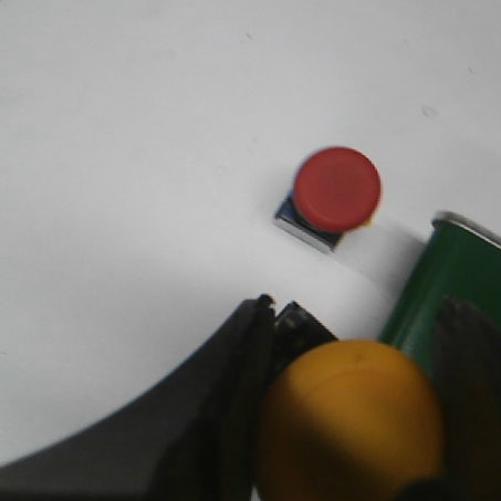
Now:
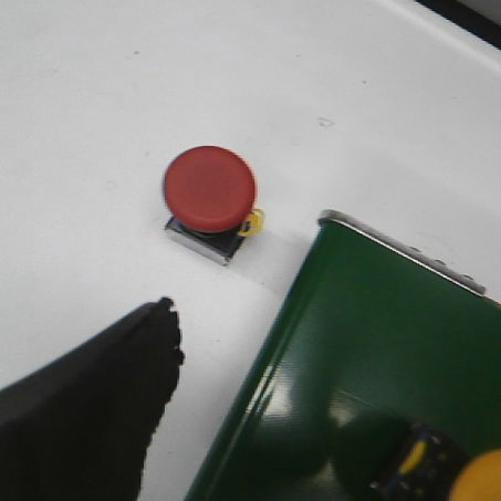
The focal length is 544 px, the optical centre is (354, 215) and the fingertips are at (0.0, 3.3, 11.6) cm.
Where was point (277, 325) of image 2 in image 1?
[389, 327]
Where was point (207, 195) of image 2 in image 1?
[333, 196]
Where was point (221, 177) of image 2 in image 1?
[351, 179]
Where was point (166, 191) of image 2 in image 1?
[296, 191]
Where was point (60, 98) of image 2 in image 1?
[173, 82]
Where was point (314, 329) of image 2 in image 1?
[426, 330]
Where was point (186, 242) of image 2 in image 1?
[292, 230]
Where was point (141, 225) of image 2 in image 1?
[247, 211]
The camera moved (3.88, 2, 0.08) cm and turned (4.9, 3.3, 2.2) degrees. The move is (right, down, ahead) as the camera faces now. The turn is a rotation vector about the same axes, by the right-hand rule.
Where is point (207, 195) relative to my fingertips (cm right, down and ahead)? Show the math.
Match in image 1: (333, 196)
Lens distortion: small
With the camera's turn undone = (333, 196) rotated by (-4.9, -3.3, -2.2) degrees = (302, 244)
Disparity in x = 302 - 207 = 95 px
Pixels from centre = 302 - 354 = -52 px
Depth = (focal length * move right - pixels from centre * move ahead) / disparity = (544 * 3.88 - (-52) * 0.08) / 95 = (2110.72 - (-4.16)) / 95 = 2114.88 / 95 = 22.3 cm
Right of the camera = (x - centre x) * depth / focal length = (207 - 354) * 22.3 / 544 = -6.0 cm
Down from the camera = (y - centre y) * depth / focal length = (195 - 215) * 22.3 / 544 = -0.8 cm
From the fingertips = (right, down, depth) - fingertips = (-6.0, -0.8, 22.3) - (0.0, 3.3, 11.6) = (-6.0, -4.1, 10.7) cm
Would the fingertips close on that exact spot? no
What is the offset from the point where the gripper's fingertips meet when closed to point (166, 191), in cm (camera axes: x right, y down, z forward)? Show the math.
Match in image 1: (296, 191)
Lens distortion: small
With the camera's turn undone = (296, 191) rotated by (-4.9, -3.3, -2.2) degrees = (264, 240)
Disparity in x = 264 - 166 = 98 px
Pixels from centre = 264 - 354 = -90 px
Depth = (focal length * move right - pixels from centre * move ahead) / disparity = (544 * 3.88 - (-90) * 0.08) / 98 = (2110.72 - (-7.2)) / 98 = 2117.92 / 98 = 21.6 cm
Right of the camera = (x - centre x) * depth / focal length = (166 - 354) * 21.6 / 544 = -7.5 cm
Down from the camera = (y - centre y) * depth / focal length = (191 - 215) * 21.6 / 544 = -1.0 cm
From the fingertips = (right, down, depth) - fingertips = (-7.5, -1.0, 21.6) - (0.0, 3.3, 11.6) = (-7.5, -4.3, 10.0) cm
Would the fingertips close on that exact spot? no
